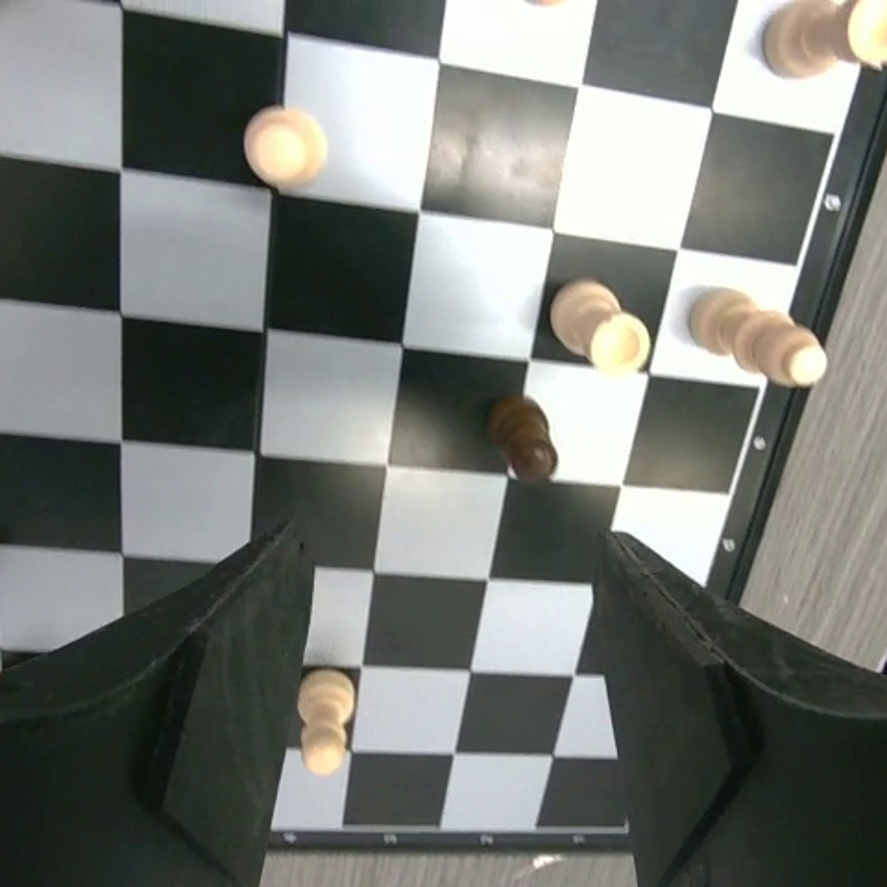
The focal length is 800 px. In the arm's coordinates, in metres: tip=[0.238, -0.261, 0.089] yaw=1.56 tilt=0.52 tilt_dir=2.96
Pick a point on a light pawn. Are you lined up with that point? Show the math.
Light pawn: pixel (324, 717)
Going straight down, the gripper lands at: (427, 438)
Gap right in the image ≈ -0.030 m
Gap up in the image ≈ -0.076 m
Image right, in the arm's axes = (cos(yaw), sin(yaw)) = (cos(1.56), sin(1.56)) = (0.011, 1.000)
Image up, in the arm's axes = (-sin(yaw), cos(yaw)) = (-1.000, 0.011)
Move = gap right × image right + gap up × image up = -0.030 × (0.011, 1.000) + (-0.076) × (-1.000, 0.011) = (0.076, -0.031) m
Goal = tip + move = (0.238, -0.261) + (0.076, -0.031) = (0.314, -0.292) m
Length of the move = √(0.076² + (-0.031)²) = 0.082 m
Lined up (within 0.02 m)? 0.082 ≥ 0.02, so no
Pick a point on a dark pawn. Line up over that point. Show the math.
Dark pawn: pixel (523, 437)
Going straight down, the gripper lands at: (427, 438)
Gap right in the image ≈ 0.021 m
Gap up in the image ≈ 0.006 m
Image right, in the arm's axes = (cos(yaw), sin(yaw)) = (cos(1.56), sin(1.56)) = (0.011, 1.000)
Image up, in the arm's axes = (-sin(yaw), cos(yaw)) = (-1.000, 0.011)
Move = gap right × image right + gap up × image up = 0.021 × (0.011, 1.000) + 0.006 × (-1.000, 0.011) = (-0.006, 0.021) m
Goal = tip + move = (0.238, -0.261) + (-0.006, 0.021) = (0.232, -0.240) m
Length of the move = √((-0.006)² + 0.021²) = 0.022 m
Lined up before moving (within 0.02 m)? 0.022 ≥ 0.02, so no
